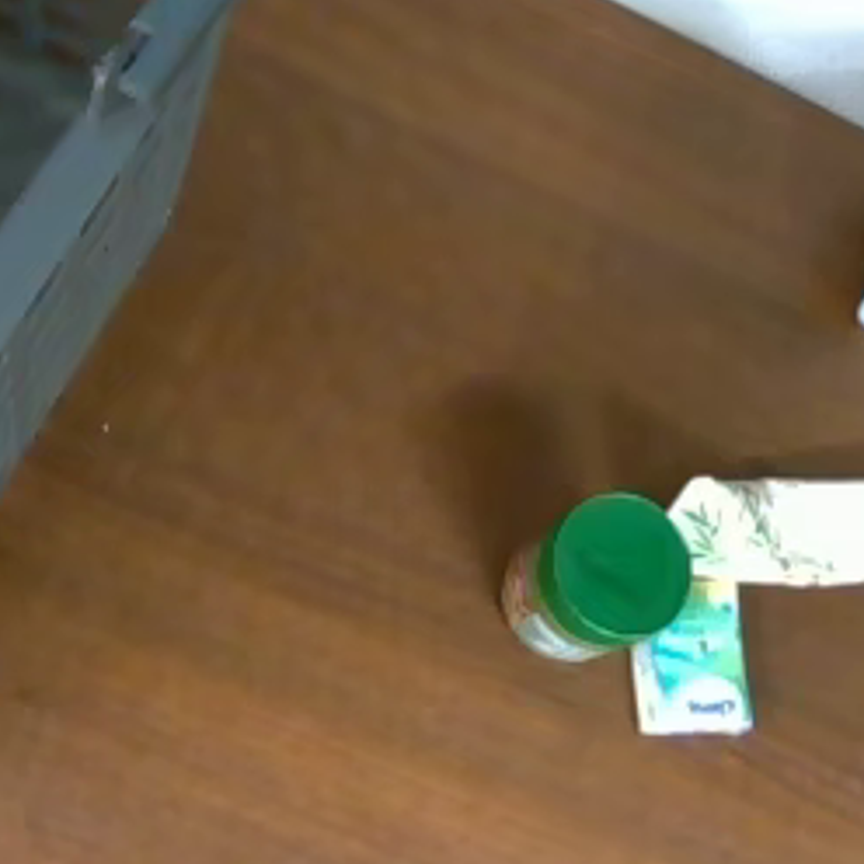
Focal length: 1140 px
Is the width of the jar over 0.03 m? Yes or no?
yes
In which horizontal direction must the jar be translated to be centred in the frame?
left
